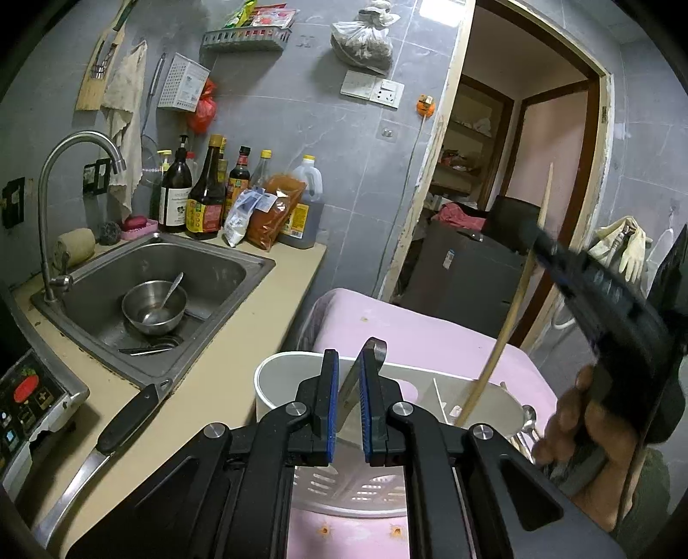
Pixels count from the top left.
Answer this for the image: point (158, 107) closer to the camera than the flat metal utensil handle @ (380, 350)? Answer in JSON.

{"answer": false}

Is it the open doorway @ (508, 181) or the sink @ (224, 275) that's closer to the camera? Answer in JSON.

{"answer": "sink"}

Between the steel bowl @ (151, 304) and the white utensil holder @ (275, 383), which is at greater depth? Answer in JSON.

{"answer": "steel bowl"}

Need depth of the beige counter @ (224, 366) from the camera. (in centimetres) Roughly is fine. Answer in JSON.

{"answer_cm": 28}

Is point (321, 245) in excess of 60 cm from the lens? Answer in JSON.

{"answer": true}

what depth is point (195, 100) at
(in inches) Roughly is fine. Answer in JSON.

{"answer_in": 20}

